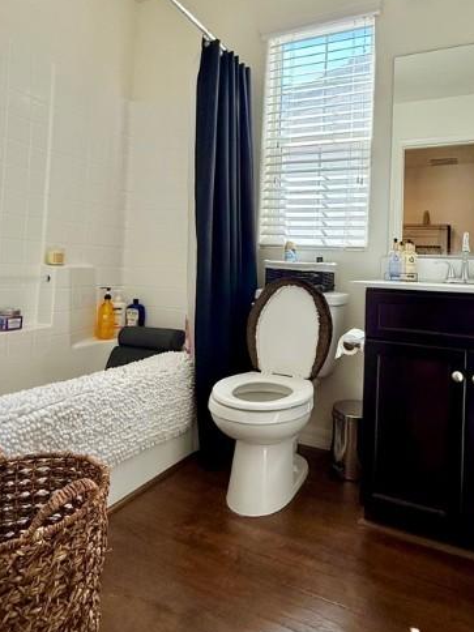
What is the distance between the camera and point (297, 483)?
6.20ft

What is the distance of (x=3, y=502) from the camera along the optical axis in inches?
48.5

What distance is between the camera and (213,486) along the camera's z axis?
6.33 ft

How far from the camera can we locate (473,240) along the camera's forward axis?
1808 millimetres

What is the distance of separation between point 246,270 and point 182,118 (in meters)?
1.09

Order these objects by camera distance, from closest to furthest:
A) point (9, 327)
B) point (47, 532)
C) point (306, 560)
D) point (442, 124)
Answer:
point (47, 532) < point (306, 560) < point (442, 124) < point (9, 327)

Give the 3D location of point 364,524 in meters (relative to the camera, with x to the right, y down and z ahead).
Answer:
(0.49, 0.77, 1.65)

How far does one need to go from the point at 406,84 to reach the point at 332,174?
574mm

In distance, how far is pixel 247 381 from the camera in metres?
1.87

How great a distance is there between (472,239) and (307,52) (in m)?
1.38

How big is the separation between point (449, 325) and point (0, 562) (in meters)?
1.34

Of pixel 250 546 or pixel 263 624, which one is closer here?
pixel 263 624

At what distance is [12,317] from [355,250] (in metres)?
1.76

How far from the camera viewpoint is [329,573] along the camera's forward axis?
4.62ft

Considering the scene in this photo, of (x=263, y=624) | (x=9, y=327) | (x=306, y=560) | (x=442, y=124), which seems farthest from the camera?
(x=9, y=327)

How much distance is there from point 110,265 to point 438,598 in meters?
2.28

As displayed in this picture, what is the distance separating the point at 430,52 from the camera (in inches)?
71.4

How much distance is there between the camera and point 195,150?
1987mm

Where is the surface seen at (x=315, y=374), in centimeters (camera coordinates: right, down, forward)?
(37, 25, 192)

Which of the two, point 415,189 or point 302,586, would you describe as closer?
point 302,586

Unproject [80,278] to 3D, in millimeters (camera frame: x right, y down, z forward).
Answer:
(-878, -233, 2476)

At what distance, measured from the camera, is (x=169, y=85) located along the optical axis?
2.61m

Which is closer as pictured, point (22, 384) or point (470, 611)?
point (470, 611)
